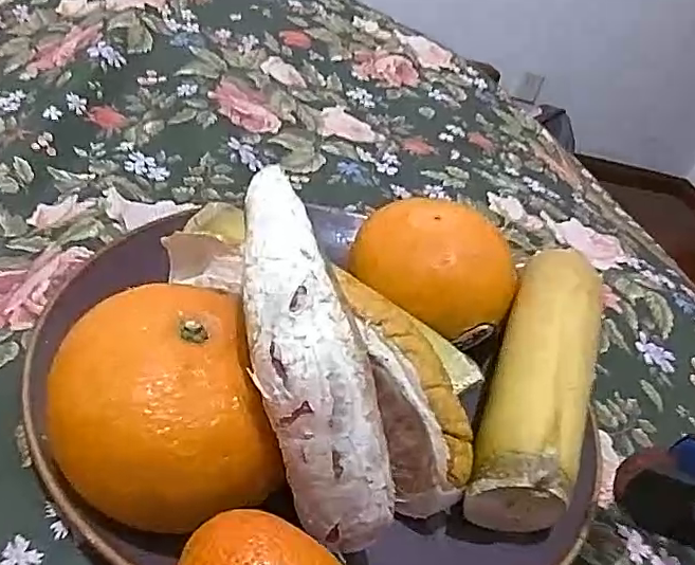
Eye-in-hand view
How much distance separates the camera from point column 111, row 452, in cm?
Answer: 13.4cm
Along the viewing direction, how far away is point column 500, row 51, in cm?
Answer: 164.9cm
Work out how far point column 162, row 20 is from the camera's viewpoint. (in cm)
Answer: 45.6cm
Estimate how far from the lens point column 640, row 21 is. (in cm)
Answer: 168.9cm
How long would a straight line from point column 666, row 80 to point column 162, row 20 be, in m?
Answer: 1.900m
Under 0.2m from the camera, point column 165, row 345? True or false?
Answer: true
